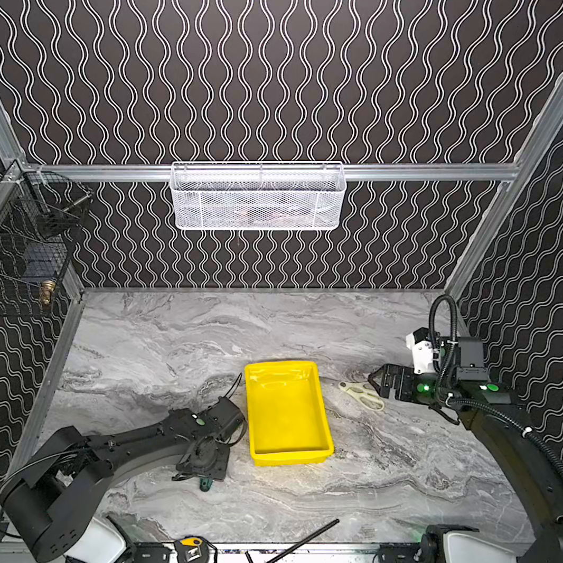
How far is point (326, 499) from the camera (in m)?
0.84
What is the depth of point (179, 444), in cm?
58.6
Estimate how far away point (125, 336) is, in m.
1.13
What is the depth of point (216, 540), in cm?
79.0
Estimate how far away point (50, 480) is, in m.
0.48
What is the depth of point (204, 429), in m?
0.65
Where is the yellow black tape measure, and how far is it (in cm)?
(192, 551), 75.0 cm
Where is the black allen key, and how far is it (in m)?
(300, 542), 0.782 m
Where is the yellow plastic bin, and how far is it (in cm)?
(288, 419), 94.0 cm
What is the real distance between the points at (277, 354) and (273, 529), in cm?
44.0
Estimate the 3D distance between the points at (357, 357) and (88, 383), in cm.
72.1
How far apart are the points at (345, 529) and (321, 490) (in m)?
0.09
